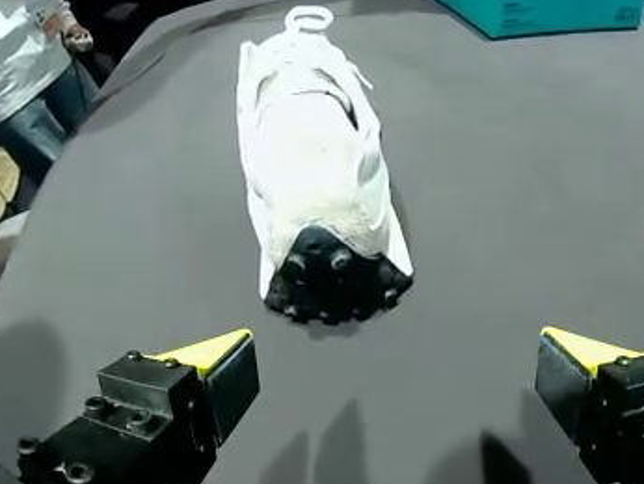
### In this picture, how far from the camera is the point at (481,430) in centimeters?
17 centimetres

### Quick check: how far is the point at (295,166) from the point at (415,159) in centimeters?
17 centimetres

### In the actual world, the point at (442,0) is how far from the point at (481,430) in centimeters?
63 centimetres

